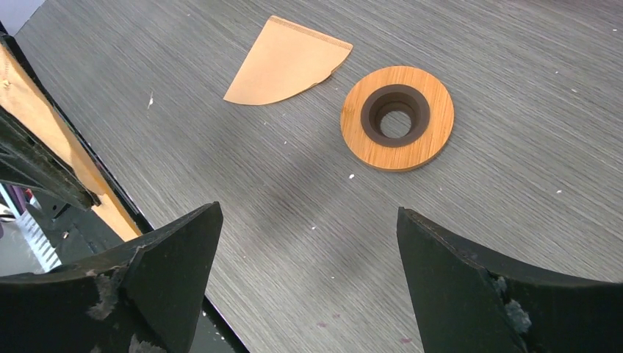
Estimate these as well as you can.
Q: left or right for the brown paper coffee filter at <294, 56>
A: Left.
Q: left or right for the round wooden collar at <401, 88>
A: Right.
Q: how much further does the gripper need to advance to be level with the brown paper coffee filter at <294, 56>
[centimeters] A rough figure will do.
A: 25 centimeters.
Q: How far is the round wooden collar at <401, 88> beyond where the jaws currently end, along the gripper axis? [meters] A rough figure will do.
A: 0.17 meters.
